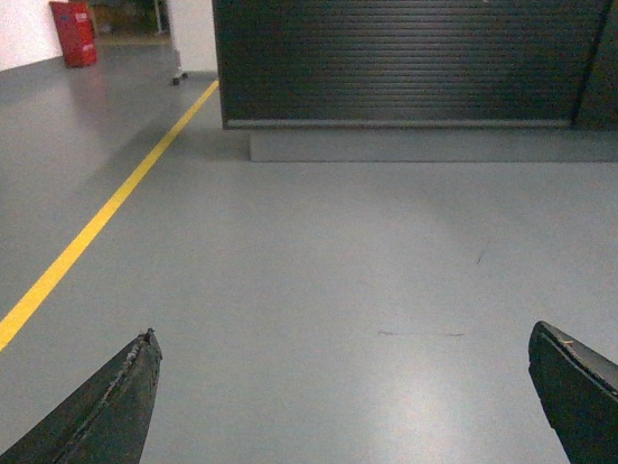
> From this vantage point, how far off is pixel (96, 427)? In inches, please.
2.8 in, roughly.
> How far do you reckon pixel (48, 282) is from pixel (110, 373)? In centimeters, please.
It's about 135.8 cm.
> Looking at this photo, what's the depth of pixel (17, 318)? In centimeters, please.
Pixel (17, 318) sits about 109.9 cm away.
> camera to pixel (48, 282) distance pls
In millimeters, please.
1244 mm or so.
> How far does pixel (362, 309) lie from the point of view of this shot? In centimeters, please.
95.5 cm or so.
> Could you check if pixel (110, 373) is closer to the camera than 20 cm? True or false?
true
